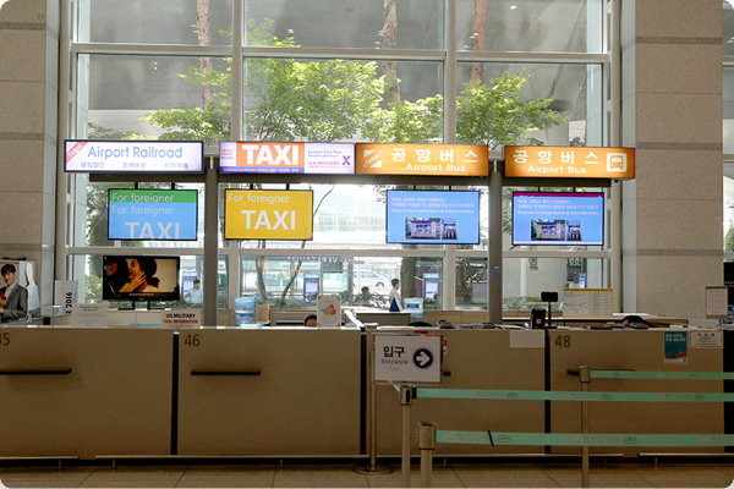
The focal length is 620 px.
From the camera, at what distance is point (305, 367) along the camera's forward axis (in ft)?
18.3

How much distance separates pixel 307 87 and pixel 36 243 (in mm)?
5561

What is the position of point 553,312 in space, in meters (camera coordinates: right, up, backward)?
(3.11, -1.13, -10.41)

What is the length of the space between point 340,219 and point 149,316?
3912 millimetres

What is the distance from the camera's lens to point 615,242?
38.6 ft

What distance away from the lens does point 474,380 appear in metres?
5.63

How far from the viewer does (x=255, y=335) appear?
18.3 ft

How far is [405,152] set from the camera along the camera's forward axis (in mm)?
7727

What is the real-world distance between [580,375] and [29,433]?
183 inches

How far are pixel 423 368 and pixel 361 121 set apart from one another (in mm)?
8187

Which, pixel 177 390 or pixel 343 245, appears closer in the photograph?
pixel 177 390

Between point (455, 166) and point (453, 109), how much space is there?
4.41 metres

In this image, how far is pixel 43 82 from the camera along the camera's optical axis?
10844 mm

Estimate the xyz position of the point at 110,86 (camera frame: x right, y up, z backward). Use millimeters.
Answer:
(-4857, 3002, -11836)

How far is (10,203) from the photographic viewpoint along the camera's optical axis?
35.0ft

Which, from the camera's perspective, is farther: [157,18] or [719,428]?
[157,18]

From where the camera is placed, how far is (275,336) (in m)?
5.58

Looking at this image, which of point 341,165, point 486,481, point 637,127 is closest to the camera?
point 486,481

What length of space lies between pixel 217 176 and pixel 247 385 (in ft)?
9.48

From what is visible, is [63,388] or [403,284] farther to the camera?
[403,284]

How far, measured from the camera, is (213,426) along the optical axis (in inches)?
216

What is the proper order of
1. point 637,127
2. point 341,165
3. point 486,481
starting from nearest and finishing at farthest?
point 486,481 < point 341,165 < point 637,127

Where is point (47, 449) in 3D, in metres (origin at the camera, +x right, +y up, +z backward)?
(-2.76, -1.77, -5.38)
